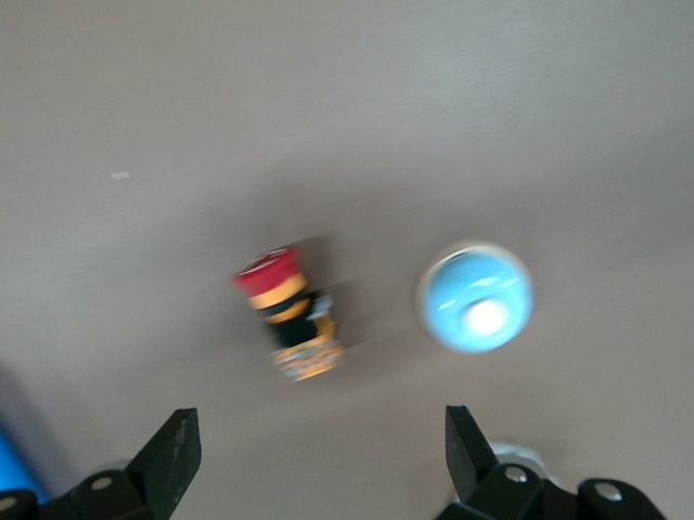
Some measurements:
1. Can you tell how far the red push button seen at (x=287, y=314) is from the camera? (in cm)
roughly 25.1 centimeters
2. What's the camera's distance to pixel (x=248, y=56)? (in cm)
roughly 23.7 centimeters
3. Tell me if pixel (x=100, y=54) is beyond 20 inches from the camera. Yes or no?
no
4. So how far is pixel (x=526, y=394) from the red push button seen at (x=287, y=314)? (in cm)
roughly 17.0 centimeters
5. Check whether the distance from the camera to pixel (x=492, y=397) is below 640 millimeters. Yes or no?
yes
